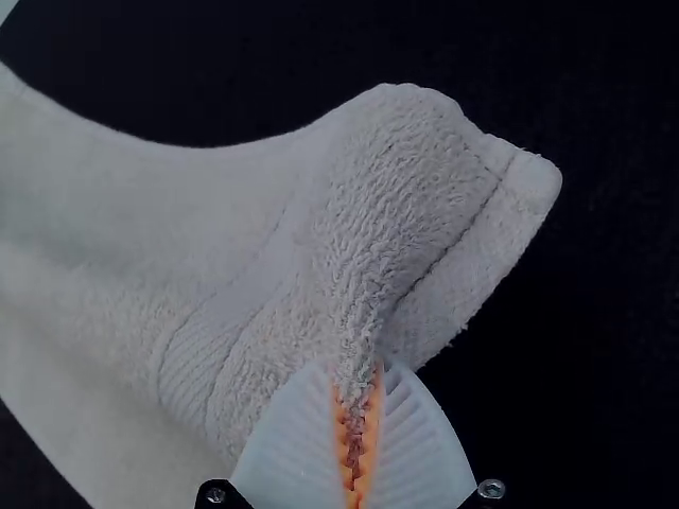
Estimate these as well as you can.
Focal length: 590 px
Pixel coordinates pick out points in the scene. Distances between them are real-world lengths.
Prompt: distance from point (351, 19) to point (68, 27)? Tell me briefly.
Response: Somewhere around 10.8 inches.

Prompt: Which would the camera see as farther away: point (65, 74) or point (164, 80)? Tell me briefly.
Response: Point (65, 74), it's more distant.

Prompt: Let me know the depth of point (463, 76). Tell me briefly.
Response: I'd say 8.1 inches.

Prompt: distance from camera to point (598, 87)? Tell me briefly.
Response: The depth is 7.2 inches.

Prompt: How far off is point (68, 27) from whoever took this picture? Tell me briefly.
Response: That's 14.8 inches.

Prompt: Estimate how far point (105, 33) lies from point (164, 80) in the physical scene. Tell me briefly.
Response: Looks like 4.2 inches.

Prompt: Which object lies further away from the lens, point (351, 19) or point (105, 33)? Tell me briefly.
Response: Point (105, 33) is deeper.

